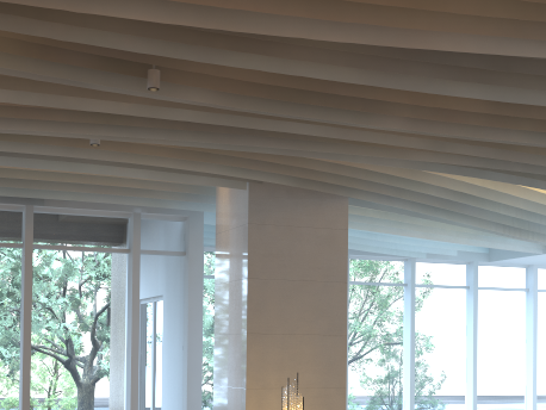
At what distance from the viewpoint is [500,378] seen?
20472 millimetres

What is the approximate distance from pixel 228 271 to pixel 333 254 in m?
1.29

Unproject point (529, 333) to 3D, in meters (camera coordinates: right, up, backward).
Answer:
(5.12, -2.54, -20.69)

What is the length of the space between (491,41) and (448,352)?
46.6 ft

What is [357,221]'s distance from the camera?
1542 cm

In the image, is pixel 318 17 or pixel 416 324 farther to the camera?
pixel 416 324

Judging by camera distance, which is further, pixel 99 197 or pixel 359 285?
pixel 359 285

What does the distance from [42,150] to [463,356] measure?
12074mm

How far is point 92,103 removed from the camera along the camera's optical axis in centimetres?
843

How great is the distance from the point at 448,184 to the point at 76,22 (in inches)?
297

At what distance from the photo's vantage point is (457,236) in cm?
1709

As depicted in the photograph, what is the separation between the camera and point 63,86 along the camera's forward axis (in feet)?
27.2

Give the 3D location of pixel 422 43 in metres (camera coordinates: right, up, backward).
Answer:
(0.91, 0.98, -6.54)

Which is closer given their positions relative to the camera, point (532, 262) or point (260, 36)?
point (260, 36)

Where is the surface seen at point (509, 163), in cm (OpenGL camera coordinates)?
(236, 41, -1054)

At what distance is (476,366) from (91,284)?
894 centimetres

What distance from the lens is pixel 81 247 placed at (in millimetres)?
14019

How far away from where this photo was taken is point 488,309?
20.6 metres

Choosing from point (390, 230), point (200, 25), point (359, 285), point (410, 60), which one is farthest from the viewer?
point (359, 285)

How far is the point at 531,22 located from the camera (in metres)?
6.58

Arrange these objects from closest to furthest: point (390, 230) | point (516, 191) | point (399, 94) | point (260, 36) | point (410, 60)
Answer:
point (260, 36)
point (410, 60)
point (399, 94)
point (516, 191)
point (390, 230)

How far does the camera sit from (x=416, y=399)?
19.8m

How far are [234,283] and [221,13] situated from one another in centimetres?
649
